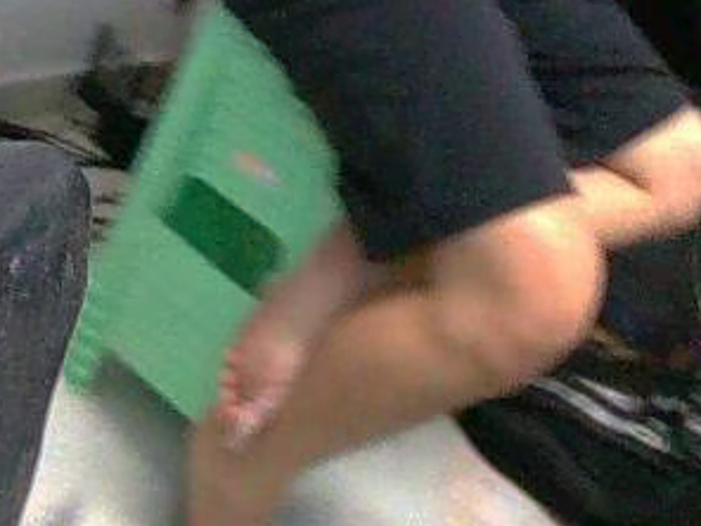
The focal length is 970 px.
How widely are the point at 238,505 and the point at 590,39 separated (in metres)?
0.575

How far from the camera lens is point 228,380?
0.924 meters

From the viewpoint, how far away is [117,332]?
1149 millimetres

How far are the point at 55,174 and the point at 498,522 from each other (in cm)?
126.6

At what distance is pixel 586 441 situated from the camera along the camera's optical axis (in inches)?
49.06

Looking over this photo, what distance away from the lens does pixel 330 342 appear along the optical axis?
2.769 feet

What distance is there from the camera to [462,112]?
0.763 metres

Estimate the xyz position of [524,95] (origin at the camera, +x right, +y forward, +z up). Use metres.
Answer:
(0.142, 0.788, 0.137)

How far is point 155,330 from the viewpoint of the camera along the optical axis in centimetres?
111.1

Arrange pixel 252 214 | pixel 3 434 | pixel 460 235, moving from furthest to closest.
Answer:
pixel 252 214 → pixel 460 235 → pixel 3 434

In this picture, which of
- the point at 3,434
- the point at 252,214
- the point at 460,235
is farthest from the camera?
the point at 252,214

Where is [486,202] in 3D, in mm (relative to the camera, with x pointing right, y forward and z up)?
(103, 745, 47)

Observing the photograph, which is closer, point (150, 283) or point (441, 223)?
point (441, 223)

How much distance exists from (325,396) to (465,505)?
0.520 m

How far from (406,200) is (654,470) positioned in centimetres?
61.1

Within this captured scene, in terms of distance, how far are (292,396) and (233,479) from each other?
121mm

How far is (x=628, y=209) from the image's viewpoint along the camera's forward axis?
0.971 metres

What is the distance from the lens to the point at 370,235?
0.820 metres

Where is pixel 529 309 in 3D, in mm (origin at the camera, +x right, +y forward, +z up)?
(133, 736, -34)

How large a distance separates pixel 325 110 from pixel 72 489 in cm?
54.0

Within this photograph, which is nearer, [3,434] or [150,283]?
[3,434]

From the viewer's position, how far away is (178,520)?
3.647 ft
